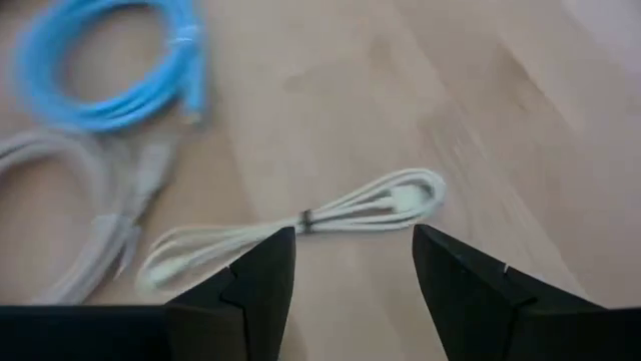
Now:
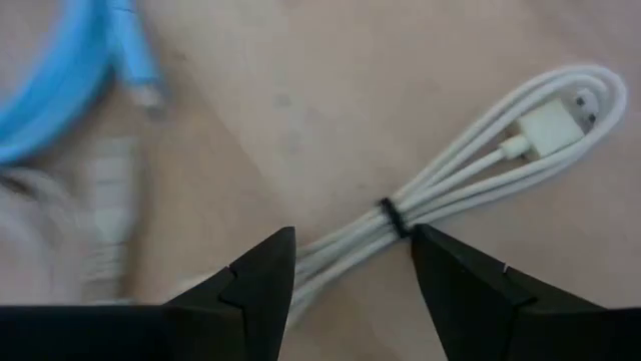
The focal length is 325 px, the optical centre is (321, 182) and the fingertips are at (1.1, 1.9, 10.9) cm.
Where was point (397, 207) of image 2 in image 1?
[312, 216]
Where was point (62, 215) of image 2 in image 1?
[122, 167]
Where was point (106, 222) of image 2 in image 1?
[146, 178]
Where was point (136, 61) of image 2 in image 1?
[195, 96]
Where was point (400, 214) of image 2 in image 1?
[312, 220]
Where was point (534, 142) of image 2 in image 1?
[395, 203]
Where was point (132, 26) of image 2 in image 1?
[199, 77]
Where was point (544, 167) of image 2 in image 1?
[396, 218]
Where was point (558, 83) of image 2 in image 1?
[412, 176]
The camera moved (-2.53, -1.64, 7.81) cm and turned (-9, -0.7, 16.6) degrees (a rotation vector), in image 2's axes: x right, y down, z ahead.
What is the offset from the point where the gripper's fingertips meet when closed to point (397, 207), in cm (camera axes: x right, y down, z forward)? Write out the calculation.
In image 1: (312, 216)
Lens distortion: small
With the camera's turn undone = (312, 216) rotated by (9, 0.7, -16.6) degrees = (319, 166)
Parallax in x = 319 - 397 = -78 px
Pixels from centre = 319 - 321 = -2 px
Depth = (focal length * move right - pixels from centre * move ahead) / parallax = (325 * (-2.53) - (-2) * 7.81) / (-78) = (-822.25 - (-15.62)) / (-78) = -806.63 / (-78) = 10.3 cm
Right of the camera = (x - centre x) * depth / focal length = (397 - 321) * 10.3 / 325 = 2.4 cm
Down from the camera = (y - centre y) * depth / focal length = (207 - 182) * 10.3 / 325 = 0.8 cm
From the fingertips = (right, down, depth) - fingertips = (2.4, 0.8, 10.3) - (1.1, 1.9, 10.9) = (1.3, -1.1, -0.6) cm
Between the fingers? maybe
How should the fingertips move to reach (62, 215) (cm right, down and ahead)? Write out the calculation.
In image 1: (122, 167)
Lens distortion: small
With the camera's turn undone = (122, 167) rotated by (9, 0.7, -16.6) degrees = (123, 174)
Parallax in x = 123 - 62 = 61 px
Pixels from centre = 123 - 321 = -198 px
Depth = (focal length * move right - pixels from centre * move ahead) / parallax = (325 * (-2.53) - (-198) * 7.81) / 61 = (-822.25 - (-1546.38)) / 61 = 724.13 / 61 = 11.9 cm
Right of the camera = (x - centre x) * depth / focal length = (62 - 321) * 11.9 / 325 = -9.5 cm
Down from the camera = (y - centre y) * depth / focal length = (215 - 182) * 11.9 / 325 = 1.2 cm
From the fingertips = (right, down, depth) - fingertips = (-9.5, 1.2, 11.9) - (1.1, 1.9, 10.9) = (-10.6, -0.7, 1.0) cm
Between the fingers? no
